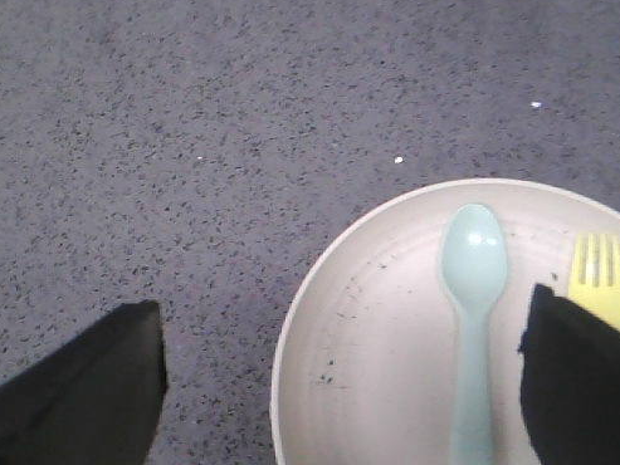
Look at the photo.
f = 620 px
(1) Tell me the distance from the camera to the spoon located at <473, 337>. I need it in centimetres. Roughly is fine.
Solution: 29 centimetres.
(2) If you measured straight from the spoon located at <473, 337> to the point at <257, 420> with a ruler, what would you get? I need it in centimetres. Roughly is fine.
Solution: 11 centimetres.
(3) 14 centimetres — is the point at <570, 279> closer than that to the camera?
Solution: Nope.
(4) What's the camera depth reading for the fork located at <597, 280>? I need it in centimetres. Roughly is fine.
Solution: 28 centimetres.
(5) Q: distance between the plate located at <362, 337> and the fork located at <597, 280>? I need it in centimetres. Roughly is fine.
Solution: 11 centimetres.
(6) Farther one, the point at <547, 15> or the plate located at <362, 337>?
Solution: The point at <547, 15>.
